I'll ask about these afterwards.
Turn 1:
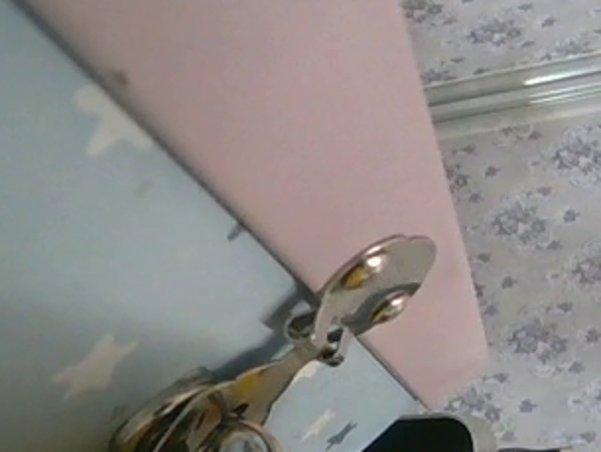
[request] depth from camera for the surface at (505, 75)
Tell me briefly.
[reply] Maybe 78.4cm.
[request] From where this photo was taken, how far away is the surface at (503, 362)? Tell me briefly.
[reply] The depth is 71.7cm.
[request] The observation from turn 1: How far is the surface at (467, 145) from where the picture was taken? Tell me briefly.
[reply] That's 80.7cm.
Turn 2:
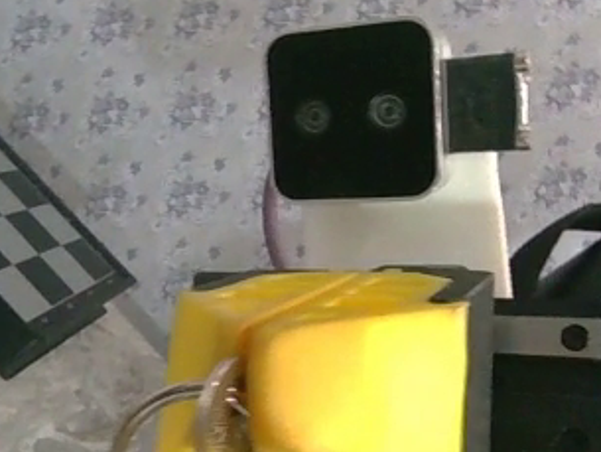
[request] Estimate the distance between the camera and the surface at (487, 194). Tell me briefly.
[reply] 19.4cm or so.
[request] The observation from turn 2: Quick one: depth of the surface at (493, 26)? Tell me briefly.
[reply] Depth: 70.6cm.
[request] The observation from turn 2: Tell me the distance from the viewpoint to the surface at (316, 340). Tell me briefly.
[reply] 10.3cm.
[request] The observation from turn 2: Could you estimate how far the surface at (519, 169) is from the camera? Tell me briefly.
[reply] About 71.8cm.
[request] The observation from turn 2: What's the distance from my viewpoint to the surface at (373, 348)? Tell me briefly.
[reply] Roughly 10.7cm from the viewpoint.
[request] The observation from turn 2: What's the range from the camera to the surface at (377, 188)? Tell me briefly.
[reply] Around 19.0cm.
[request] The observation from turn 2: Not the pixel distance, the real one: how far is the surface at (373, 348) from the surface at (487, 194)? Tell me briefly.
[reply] My estimate is 9.7cm.
